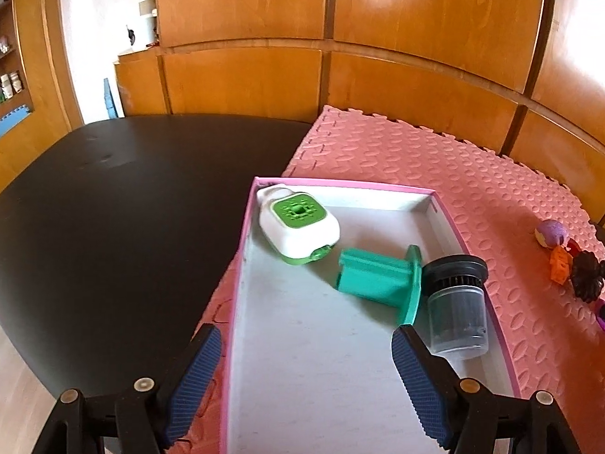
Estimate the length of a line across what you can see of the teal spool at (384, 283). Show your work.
Real size: about 6.1 cm
Opposite edges: (336, 281), (421, 285)
Size in pixels = sqrt((421 - 336)^2 + (285 - 281)^2) = 85 px
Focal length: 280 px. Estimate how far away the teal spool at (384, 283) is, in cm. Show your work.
Distance from the camera = focal length * real size / size in pixels = 280 * 6.1 / 85 = 20.1 cm
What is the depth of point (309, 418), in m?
0.154
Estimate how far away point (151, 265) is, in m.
0.250
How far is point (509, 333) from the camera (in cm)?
20.1
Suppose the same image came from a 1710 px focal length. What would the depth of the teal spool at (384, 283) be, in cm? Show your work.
Distance from the camera = focal length * real size / size in pixels = 1710 * 6.1 / 85 = 122.7 cm
